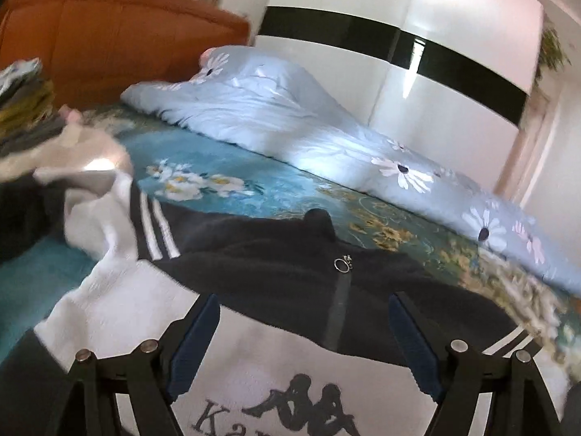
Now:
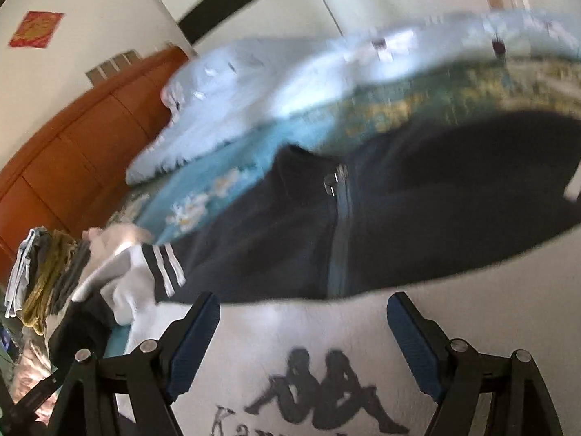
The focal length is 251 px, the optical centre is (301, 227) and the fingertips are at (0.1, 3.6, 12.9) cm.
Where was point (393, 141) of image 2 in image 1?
[389, 263]
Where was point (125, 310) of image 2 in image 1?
[94, 238]
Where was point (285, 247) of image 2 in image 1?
[293, 289]
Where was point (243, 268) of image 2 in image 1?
[248, 284]
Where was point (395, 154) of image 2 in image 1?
[387, 273]
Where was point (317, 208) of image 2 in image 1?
[324, 275]
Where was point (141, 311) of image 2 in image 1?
[120, 256]
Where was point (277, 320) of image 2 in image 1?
[281, 345]
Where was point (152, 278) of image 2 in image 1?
[132, 224]
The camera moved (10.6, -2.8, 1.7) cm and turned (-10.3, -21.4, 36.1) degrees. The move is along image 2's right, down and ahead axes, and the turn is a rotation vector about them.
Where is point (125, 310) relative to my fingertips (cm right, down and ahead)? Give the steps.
Same point in image 1: (94, 238)
Lens distortion: too large to triangulate
Estimated depth ≈ 23.6 cm
Right of the camera ≈ -21.5 cm
Down from the camera ≈ 10.1 cm
Offset = (right, down, depth) − fingertips = (-21.5, 10.1, 23.6) − (0.1, 3.6, 12.9) = (-21.6, 6.5, 10.7) cm
Between the fingers? no
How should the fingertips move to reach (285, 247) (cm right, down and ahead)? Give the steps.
Same point in image 1: (293, 289)
Lens distortion: small
Without the rotation = (293, 289) rotated by (10.3, 21.4, -36.1) degrees = (410, 211)
Disparity in x = 410 − 285 = 125 px
Pixels from centre = 410 − 301 = 109 px
Depth = (focal length × move right − pixels from centre × move ahead) ÷ disparity = (251 × 10.6 − 109 × 1.7) ÷ 125 = (2660.6 − 185.3) ÷ 125 = 2475.3 ÷ 125 = 19.8 cm
Right of the camera = (x − centre x) × depth ÷ focal length = (285 − 301) × 19.8 ÷ 251 = -1.3 cm
Down from the camera = (y − centre y) × depth ÷ focal length = (247 − 227) × 19.8 ÷ 251 = 1.6 cm
Offset = (right, down, depth) − fingertips = (-1.3, 1.6, 19.8) − (0.1, 3.6, 12.9) = (-1.4, -2.0, 6.9) cm
Between the fingers? no
